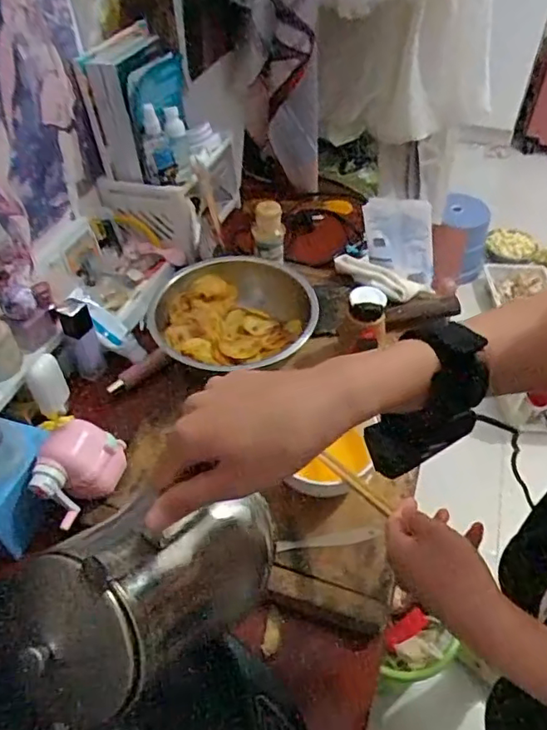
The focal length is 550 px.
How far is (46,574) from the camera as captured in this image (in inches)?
21.77

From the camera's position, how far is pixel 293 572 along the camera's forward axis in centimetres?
55.2

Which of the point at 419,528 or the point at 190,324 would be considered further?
the point at 190,324

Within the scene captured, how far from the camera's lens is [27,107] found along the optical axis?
701 mm

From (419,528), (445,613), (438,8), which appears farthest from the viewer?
(438,8)

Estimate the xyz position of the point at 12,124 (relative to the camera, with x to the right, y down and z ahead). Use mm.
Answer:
(-327, -302, 684)

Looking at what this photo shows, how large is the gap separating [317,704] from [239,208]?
87.2 cm

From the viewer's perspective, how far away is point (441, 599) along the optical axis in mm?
369

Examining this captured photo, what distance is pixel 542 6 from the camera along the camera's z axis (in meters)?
2.314

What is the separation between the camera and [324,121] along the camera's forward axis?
1220mm

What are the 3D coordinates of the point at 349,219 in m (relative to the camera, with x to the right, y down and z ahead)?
(0.147, -0.283, 1.057)

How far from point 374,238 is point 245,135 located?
37.1 centimetres

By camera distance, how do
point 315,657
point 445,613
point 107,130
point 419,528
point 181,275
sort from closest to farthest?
point 445,613, point 419,528, point 315,657, point 181,275, point 107,130

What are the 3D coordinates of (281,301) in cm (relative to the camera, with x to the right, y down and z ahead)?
(1.1, -9.1, 78.3)

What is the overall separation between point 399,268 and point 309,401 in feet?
2.117

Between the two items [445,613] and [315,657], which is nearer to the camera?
[445,613]

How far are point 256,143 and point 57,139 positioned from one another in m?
0.415

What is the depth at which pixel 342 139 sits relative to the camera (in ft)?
4.339

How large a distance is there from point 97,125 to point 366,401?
746 millimetres

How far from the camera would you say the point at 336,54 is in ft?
3.328

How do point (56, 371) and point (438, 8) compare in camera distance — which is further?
point (438, 8)

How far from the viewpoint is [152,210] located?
0.878 meters

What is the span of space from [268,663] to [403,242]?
2.024ft
